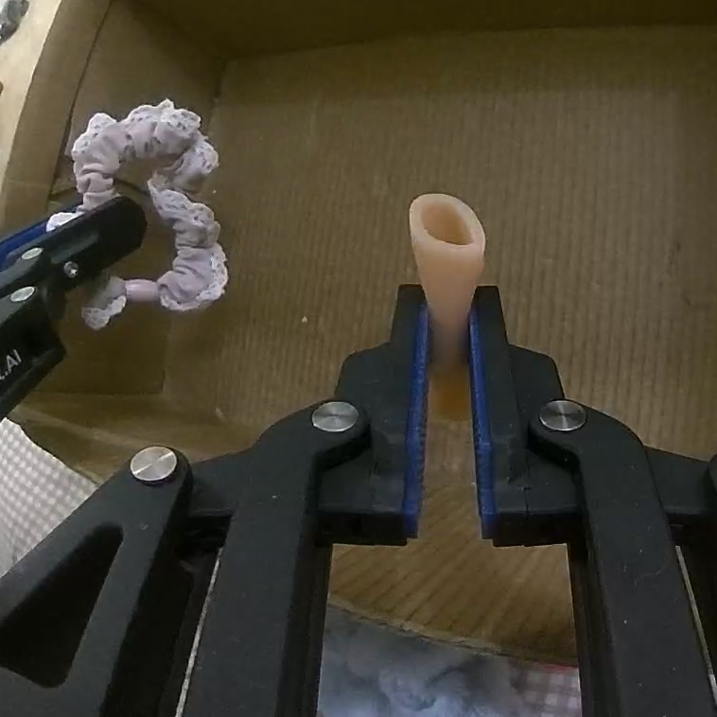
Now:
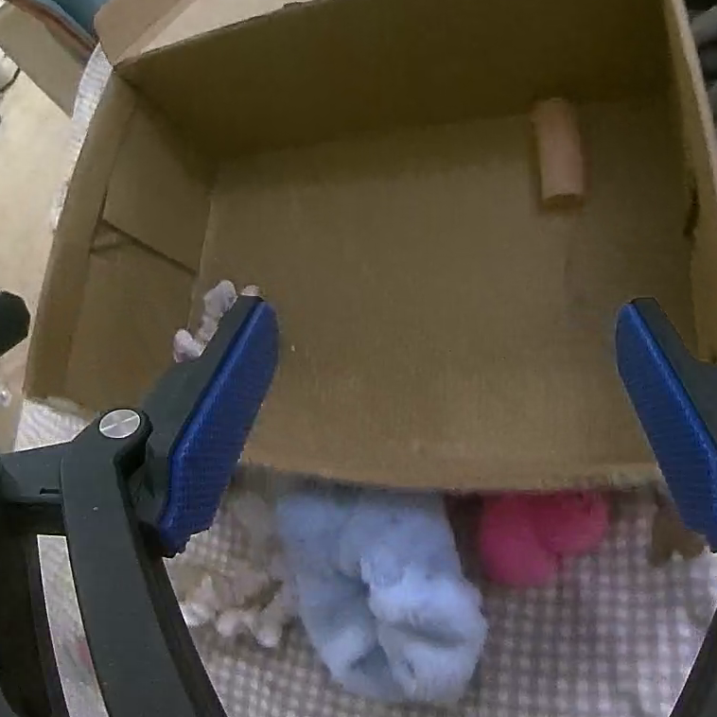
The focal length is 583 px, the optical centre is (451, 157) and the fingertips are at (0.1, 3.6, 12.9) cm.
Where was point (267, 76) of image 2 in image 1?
out of view
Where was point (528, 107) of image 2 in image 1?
[627, 19]
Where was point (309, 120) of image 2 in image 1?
[337, 17]
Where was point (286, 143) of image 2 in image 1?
[307, 42]
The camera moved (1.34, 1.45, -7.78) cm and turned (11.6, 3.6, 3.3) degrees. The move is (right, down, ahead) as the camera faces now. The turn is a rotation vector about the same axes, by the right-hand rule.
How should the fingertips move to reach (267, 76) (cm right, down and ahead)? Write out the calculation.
Same point in image 1: out of view, so can't triangulate
Estimated depth ≈ 28.5 cm
Right of the camera ≈ -9.4 cm
Down from the camera ≈ -4.1 cm
Offset = (right, down, depth) - fingertips = (-9.4, -4.1, 28.5) - (0.1, 3.6, 12.9) = (-9.5, -7.7, 15.6) cm
Between the fingers? no
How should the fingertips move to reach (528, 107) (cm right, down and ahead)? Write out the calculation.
Same point in image 1: (627, 19)
Lens distortion: too large to triangulate
Estimated depth ≈ 30.0 cm
Right of the camera = (x - centre x) * depth / focal length = (528 - 451) * 30.0 / 583 = 4.0 cm
Down from the camera = (y - centre y) * depth / focal length = (107 - 157) * 30.0 / 583 = -2.6 cm
Offset = (right, down, depth) - fingertips = (4.0, -2.6, 30.0) - (0.1, 3.6, 12.9) = (3.9, -6.2, 17.1) cm
Between the fingers? no
